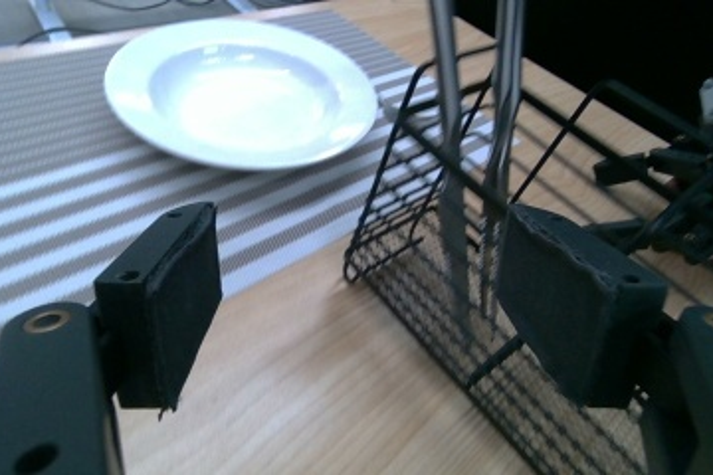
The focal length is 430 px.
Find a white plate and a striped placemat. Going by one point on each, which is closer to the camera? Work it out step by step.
White plate: pixel (240, 94), depth ≈ 37.9 cm
Striped placemat: pixel (44, 187), depth ≈ 28.2 cm
Depths: 28.2 < 37.9
Answer: striped placemat
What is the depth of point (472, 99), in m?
0.457
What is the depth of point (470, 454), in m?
0.219
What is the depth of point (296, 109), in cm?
37.5
